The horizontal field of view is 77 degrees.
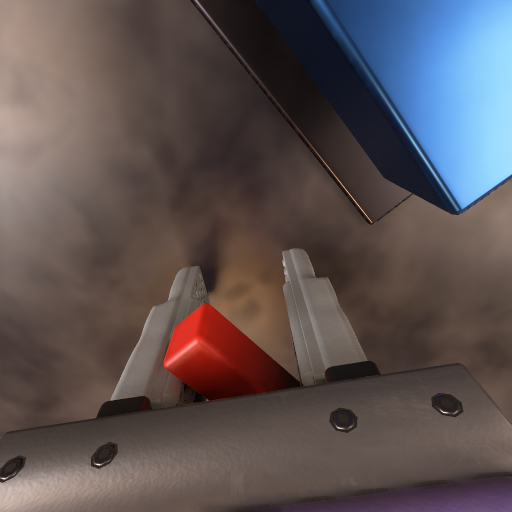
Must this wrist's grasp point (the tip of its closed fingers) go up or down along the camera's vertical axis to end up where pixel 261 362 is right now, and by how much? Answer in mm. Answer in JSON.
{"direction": "down", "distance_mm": 19}

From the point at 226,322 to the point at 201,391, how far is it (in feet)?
0.066

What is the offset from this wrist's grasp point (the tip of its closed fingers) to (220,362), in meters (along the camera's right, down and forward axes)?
(-0.005, 0.015, -0.068)

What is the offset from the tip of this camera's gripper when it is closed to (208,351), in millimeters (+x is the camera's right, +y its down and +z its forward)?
(-8, 11, -70)

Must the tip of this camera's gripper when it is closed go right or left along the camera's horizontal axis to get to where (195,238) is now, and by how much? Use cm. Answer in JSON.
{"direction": "left", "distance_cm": 2.4}

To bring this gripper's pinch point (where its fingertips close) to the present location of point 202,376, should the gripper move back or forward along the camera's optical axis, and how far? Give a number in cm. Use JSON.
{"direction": "back", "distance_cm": 6.6}

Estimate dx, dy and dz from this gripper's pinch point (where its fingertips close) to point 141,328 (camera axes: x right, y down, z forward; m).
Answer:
(-0.057, 0.026, 0.022)

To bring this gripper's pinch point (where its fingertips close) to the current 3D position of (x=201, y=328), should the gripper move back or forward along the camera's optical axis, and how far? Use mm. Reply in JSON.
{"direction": "back", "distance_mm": 67}

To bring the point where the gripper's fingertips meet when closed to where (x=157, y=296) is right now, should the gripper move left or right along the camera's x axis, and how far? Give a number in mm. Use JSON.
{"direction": "left", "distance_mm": 46}

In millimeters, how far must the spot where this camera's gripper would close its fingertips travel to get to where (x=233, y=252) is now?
17

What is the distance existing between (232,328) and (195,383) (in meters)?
0.019

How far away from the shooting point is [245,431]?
0.189 ft

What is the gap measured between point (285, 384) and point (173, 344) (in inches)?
1.47

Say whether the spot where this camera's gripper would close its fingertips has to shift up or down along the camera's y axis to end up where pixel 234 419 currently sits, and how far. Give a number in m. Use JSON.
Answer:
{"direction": "down", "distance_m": 0.017}

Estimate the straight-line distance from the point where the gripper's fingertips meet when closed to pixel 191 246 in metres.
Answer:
0.032

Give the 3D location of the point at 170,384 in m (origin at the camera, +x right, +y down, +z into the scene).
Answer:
(-0.023, 0.034, 0.085)

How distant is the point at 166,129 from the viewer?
0.133m

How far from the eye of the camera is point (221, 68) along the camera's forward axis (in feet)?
0.407

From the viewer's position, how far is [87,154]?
13.6 cm

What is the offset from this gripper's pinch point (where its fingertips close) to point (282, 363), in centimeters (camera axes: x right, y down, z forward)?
(2.0, 4.9, 3.4)
